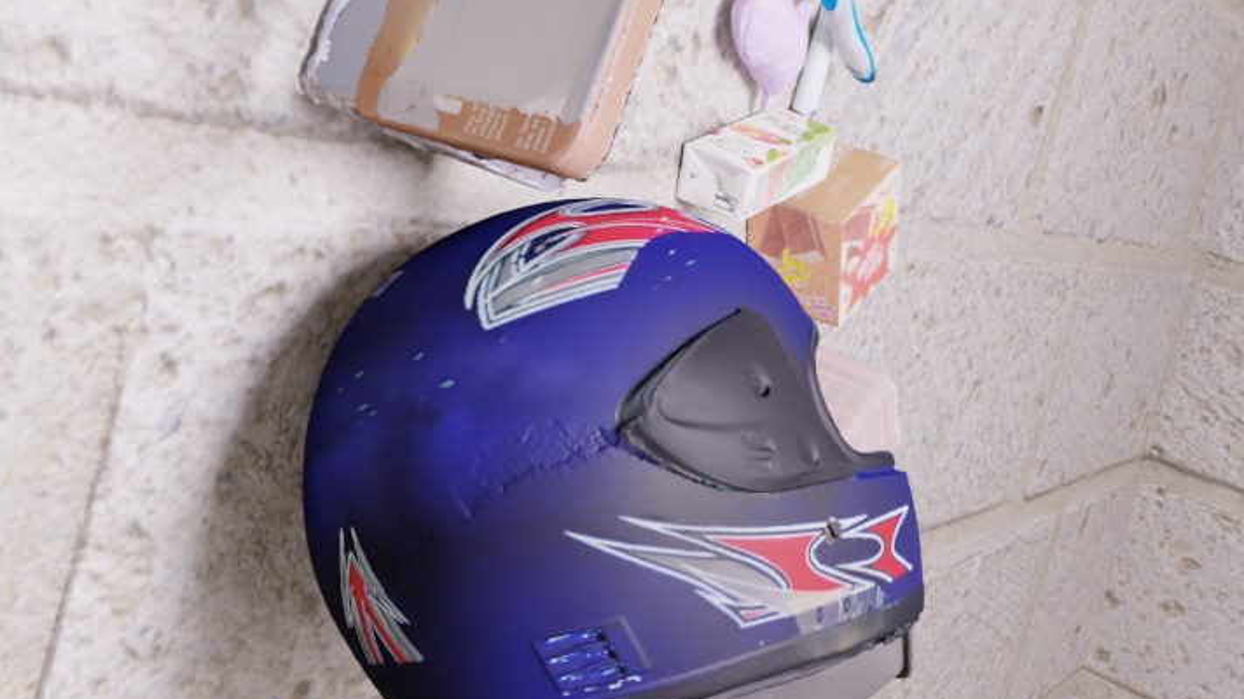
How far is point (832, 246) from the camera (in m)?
1.12
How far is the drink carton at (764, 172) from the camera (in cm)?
107.1
